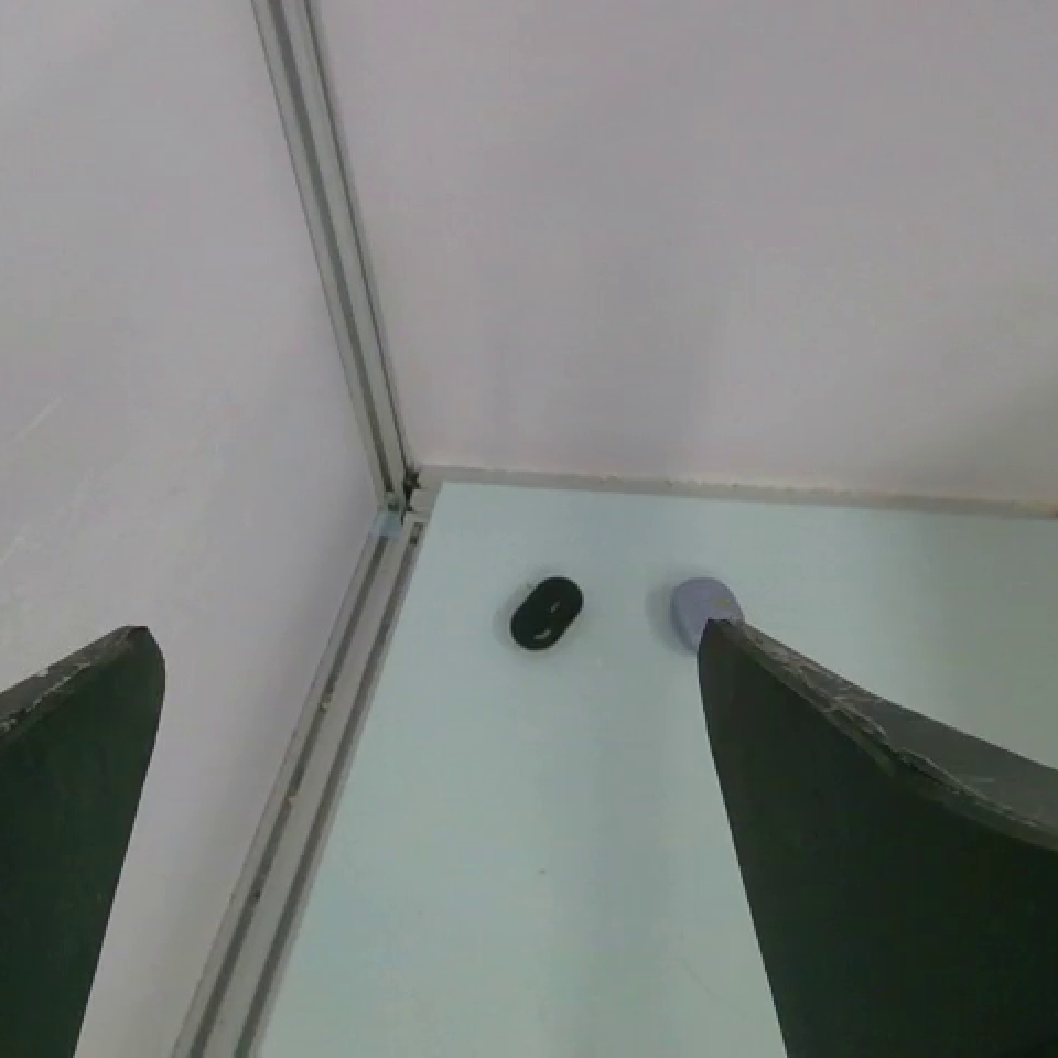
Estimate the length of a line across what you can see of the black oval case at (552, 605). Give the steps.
Physical size ≈ 6.6 cm
Edges: (519, 645), (574, 581)
Apparent size = √((574 − 519)² + (645 − 581)²) = 84 px
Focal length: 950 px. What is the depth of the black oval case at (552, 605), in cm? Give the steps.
Depth = focal length × physical size ÷ apparent size = 950 × 6.6 ÷ 84 = 74.6 cm
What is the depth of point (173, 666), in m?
0.557
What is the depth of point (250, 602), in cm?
64.4
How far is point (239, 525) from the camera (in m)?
0.621
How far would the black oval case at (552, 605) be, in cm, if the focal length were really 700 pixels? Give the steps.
Depth = focal length × physical size ÷ apparent size = 700 × 6.6 ÷ 84 = 55.0 cm
